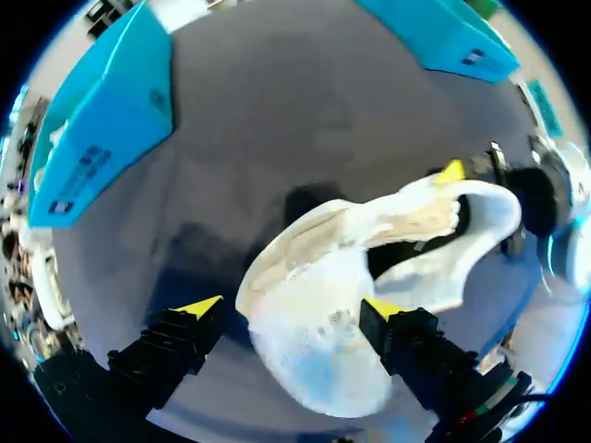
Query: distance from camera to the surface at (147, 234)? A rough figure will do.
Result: From the lens, the surface at (147, 234) is about 21 cm away.
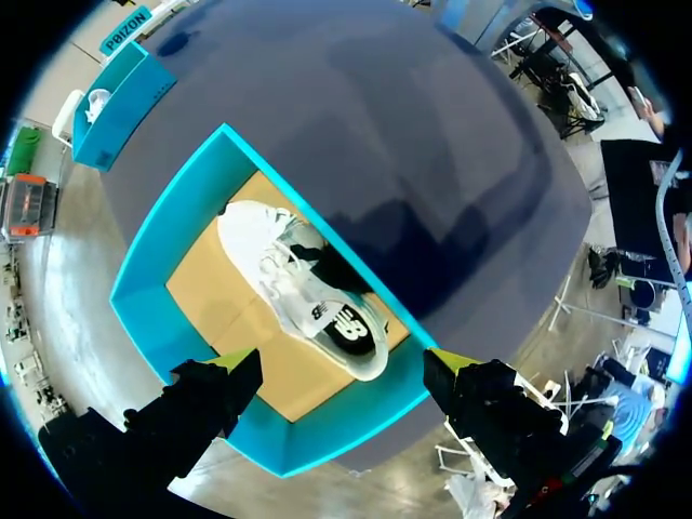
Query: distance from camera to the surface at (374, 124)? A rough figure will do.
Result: From the lens, the surface at (374, 124) is about 33 cm away.
